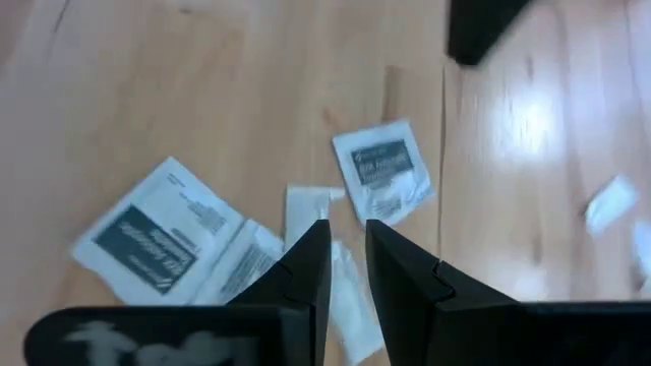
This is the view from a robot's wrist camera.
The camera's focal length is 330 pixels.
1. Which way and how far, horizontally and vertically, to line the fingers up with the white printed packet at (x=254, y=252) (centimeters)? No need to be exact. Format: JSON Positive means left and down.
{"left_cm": 4, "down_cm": 3}
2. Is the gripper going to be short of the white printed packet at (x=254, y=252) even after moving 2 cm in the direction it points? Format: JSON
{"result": true}
